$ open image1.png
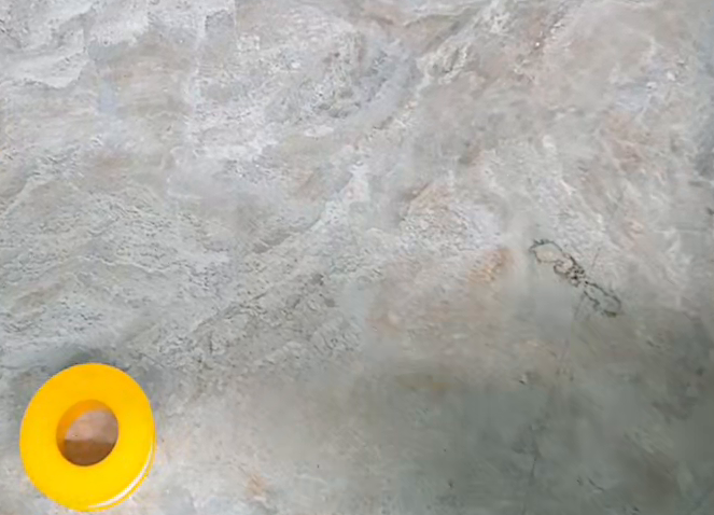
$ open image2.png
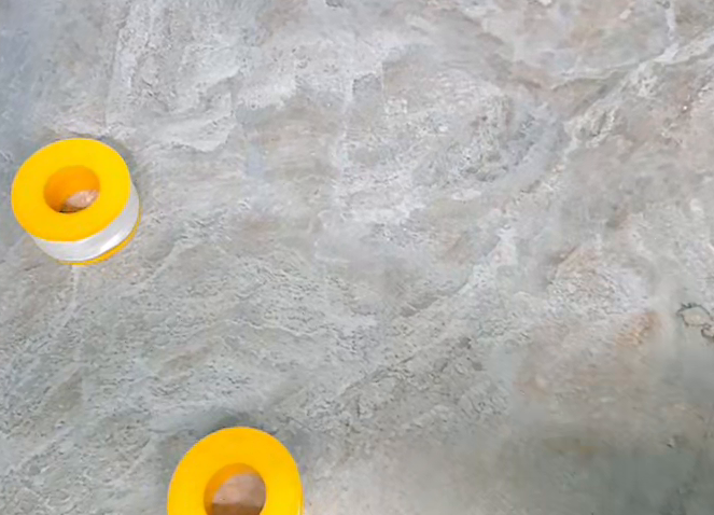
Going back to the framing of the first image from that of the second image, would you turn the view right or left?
Right

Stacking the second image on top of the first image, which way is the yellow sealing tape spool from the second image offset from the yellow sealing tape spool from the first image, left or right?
Right

